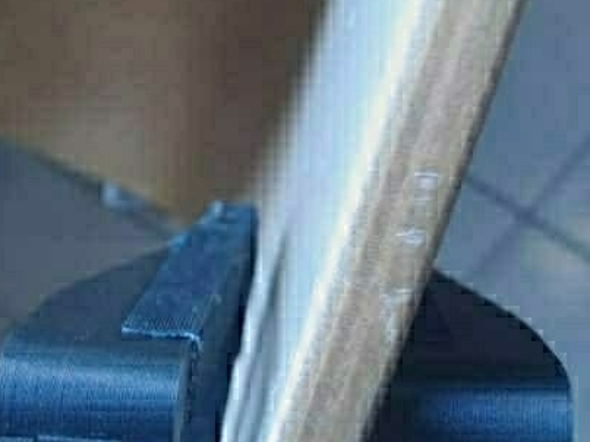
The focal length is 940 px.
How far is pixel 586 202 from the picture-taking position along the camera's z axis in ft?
2.91

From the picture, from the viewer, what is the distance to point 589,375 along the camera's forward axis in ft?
3.25

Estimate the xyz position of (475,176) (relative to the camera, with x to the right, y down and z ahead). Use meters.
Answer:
(0.174, -0.043, 0.913)

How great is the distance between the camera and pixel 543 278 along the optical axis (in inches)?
37.19

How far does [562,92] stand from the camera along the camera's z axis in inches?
32.98

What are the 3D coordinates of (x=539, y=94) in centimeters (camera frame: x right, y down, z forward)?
(21.9, -11.4, 84.4)

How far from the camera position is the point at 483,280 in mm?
969

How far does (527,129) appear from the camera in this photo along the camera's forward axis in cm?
86.6

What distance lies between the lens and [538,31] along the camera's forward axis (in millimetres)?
814

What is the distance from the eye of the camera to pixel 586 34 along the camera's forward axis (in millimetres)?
804

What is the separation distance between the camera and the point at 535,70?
0.83m

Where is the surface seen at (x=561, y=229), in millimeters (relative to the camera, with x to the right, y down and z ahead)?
(256, 8, 909)
